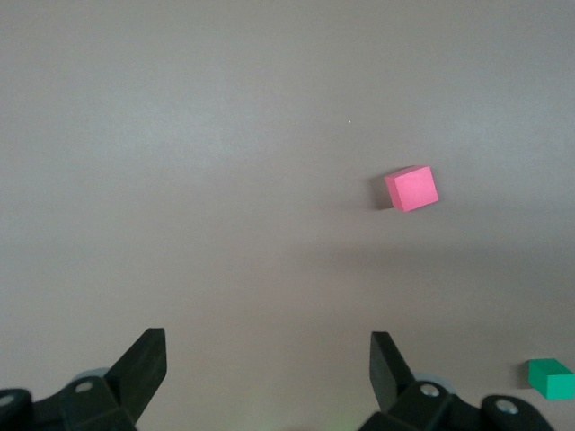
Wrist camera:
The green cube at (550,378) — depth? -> Around 0.62 metres
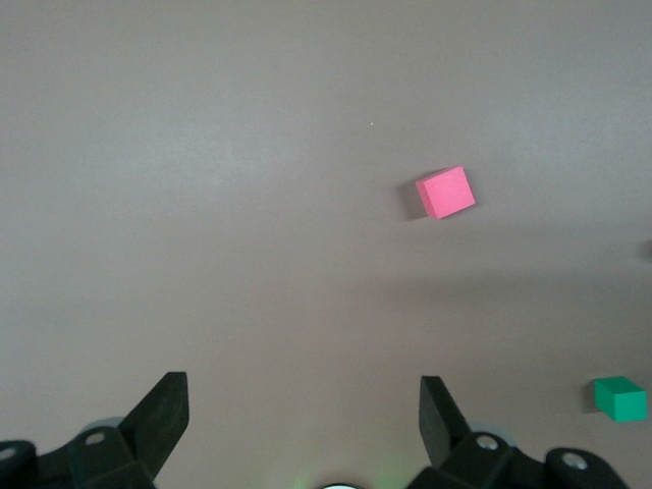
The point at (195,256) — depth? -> Around 0.66 metres
